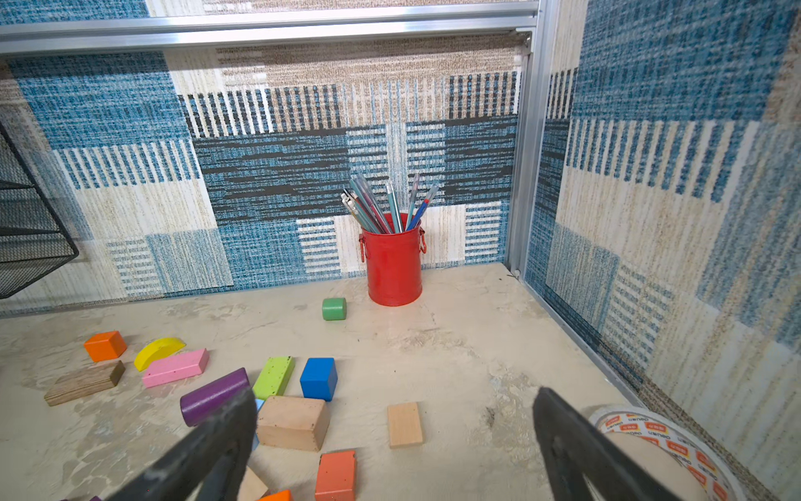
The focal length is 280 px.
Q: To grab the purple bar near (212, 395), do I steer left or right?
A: left
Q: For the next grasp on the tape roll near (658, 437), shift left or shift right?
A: right
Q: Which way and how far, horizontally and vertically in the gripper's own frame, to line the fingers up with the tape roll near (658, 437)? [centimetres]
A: right 22.5 and down 15.6
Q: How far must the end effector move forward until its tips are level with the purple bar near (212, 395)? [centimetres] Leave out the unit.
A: 13.2
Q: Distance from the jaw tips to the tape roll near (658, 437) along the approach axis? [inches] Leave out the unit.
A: 3.5
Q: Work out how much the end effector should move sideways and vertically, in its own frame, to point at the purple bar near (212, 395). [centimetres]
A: left 19.0 and down 16.6
